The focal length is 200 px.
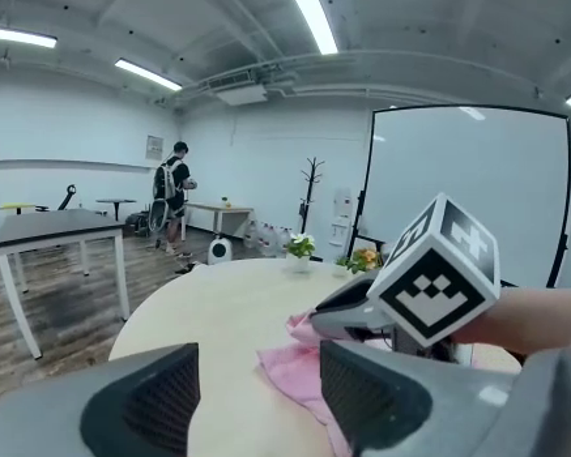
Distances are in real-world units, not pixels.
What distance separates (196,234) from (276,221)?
1.821 meters

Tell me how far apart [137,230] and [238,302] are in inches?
154.66

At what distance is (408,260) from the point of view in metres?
0.114

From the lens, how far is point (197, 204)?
3.403 meters

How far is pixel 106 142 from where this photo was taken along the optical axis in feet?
9.419

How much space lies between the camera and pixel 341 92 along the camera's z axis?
266.4cm

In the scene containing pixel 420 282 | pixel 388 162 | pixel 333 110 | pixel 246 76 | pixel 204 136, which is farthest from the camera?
pixel 204 136

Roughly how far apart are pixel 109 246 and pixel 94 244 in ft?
0.967

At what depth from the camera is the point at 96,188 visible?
2857 mm

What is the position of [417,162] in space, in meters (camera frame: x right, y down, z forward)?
(0.789, -0.400, 1.074)

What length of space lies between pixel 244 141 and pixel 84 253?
11.062 feet

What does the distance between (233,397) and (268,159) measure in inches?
148.05

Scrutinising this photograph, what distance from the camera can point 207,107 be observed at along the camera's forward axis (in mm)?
4169

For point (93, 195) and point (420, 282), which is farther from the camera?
point (93, 195)

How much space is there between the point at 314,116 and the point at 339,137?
1.975 feet

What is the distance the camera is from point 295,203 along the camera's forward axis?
3448mm

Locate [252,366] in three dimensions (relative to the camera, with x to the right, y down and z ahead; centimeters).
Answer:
(-4.7, 21.7, 26.5)

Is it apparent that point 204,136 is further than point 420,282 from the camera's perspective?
Yes

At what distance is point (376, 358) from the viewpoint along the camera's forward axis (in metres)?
0.065

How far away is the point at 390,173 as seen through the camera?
120.9cm

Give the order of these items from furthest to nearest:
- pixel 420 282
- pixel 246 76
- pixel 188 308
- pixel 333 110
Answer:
pixel 333 110 > pixel 246 76 > pixel 188 308 > pixel 420 282

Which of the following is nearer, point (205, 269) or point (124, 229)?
point (205, 269)

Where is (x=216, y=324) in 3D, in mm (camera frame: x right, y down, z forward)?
(-136, 193, 351)
